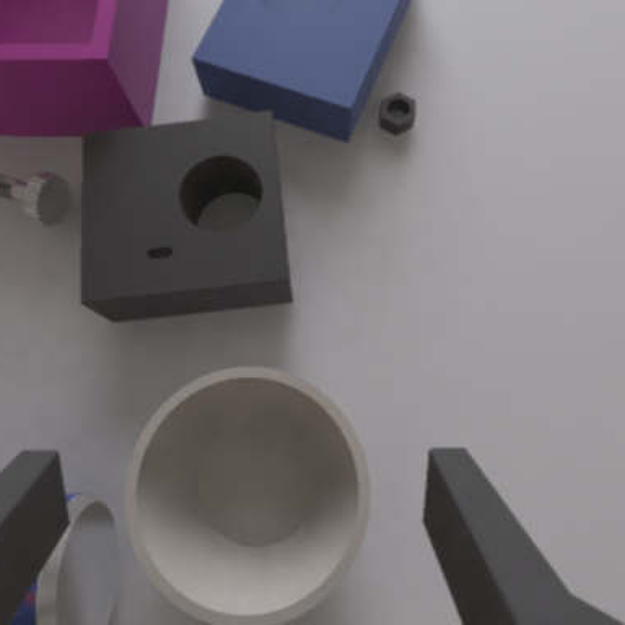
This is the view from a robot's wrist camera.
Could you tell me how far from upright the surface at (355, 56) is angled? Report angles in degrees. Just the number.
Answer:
90
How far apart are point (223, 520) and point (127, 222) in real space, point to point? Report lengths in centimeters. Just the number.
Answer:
15
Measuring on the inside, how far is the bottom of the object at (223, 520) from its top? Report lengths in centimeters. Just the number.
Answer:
4
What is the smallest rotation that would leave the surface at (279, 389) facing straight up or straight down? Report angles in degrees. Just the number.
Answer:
68
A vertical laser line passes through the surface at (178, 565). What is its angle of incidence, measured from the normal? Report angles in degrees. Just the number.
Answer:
68
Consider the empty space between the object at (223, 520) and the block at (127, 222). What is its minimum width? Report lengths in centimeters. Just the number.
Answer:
4
